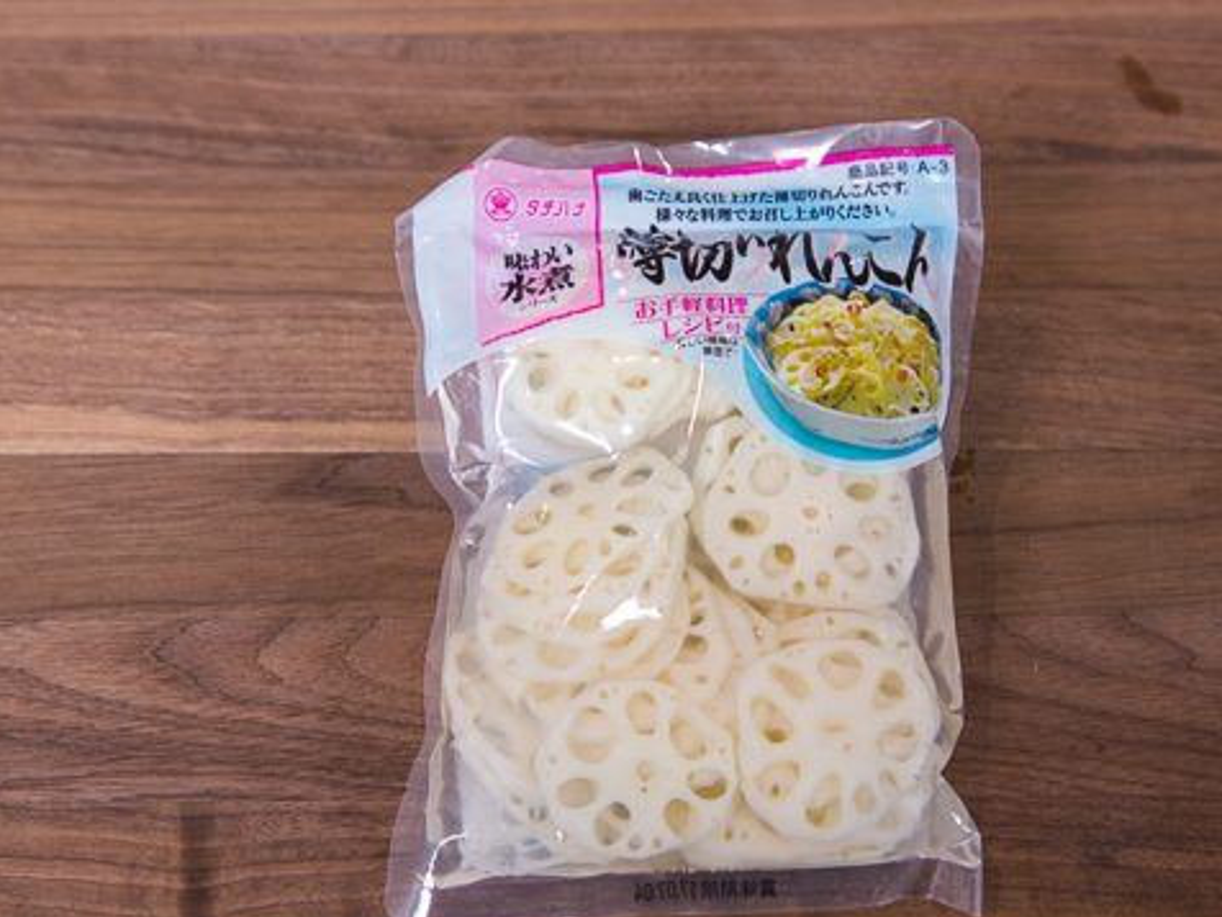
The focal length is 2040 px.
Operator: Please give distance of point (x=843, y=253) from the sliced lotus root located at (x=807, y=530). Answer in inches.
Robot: 3.3
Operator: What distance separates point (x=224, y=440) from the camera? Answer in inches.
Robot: 23.4
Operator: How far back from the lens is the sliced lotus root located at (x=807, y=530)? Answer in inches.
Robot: 21.2
